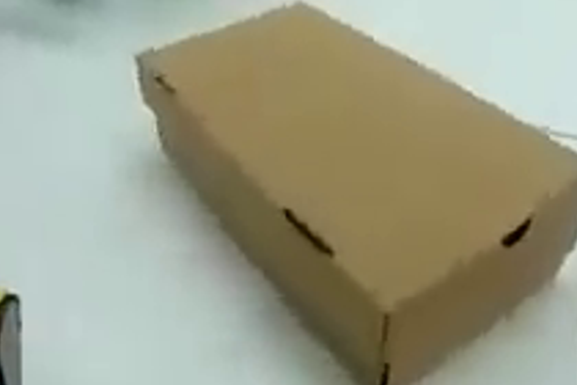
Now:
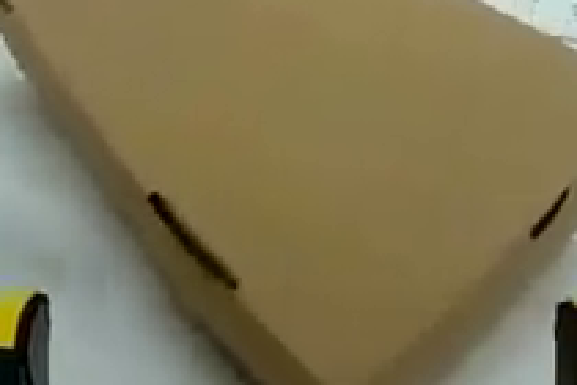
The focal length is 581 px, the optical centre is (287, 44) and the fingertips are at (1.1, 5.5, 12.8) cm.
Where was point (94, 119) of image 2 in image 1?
[240, 162]
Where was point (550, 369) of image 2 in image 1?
[575, 366]
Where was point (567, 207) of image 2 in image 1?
[534, 235]
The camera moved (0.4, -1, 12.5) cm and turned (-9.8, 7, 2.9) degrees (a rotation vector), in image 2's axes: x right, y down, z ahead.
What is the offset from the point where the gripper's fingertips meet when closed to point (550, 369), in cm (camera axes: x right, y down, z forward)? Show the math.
In image 1: (575, 366)
Lens distortion: noticeable, but triangulation still works here
With the camera's turn undone = (575, 366) rotated by (9.8, -7, -2.9) degrees = (486, 223)
Parallax in y = 223 − 369 = -146 px
Pixels from centre = 223 − 44 = 179 px
Depth = (focal length × move down − pixels from centre × move ahead) / parallax = (581 × (-1) − 179 × 12.5) / (-146) = (-581 − 2237.5) / (-146) = -2818.5 / (-146) = 19.3 cm
Right of the camera ≈ 10.8 cm
Down from the camera ≈ 13.3 cm
From the fingertips = (right, down, depth) − fingertips = (10.8, 13.3, 19.3) − (1.1, 5.5, 12.8) = (9.7, 7.8, 6.5) cm
Would closing now pinch that exact spot? no
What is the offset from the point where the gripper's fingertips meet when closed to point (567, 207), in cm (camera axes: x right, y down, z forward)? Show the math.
In image 1: (534, 235)
Lens distortion: noticeable, but triangulation still works here
With the camera's turn undone = (534, 235) rotated by (9.8, -7, -2.9) degrees = (453, 114)
Parallax in x = 453 − 567 = -114 px
Pixels from centre = 453 − 287 = 166 px
Depth = (focal length × move right − pixels from centre × move ahead) / parallax = (581 × 0.4 − 166 × 12.5) / (-114) = (232.4 − 2075) / (-114) = -1842.6 / (-114) = 16.2 cm
Right of the camera ≈ 8.8 cm
Down from the camera ≈ 5.1 cm
From the fingertips = (right, down, depth) − fingertips = (8.8, 5.1, 16.2) − (1.1, 5.5, 12.8) = (7.7, -0.4, 3.4) cm
Would closing now pinch that exact spot? no
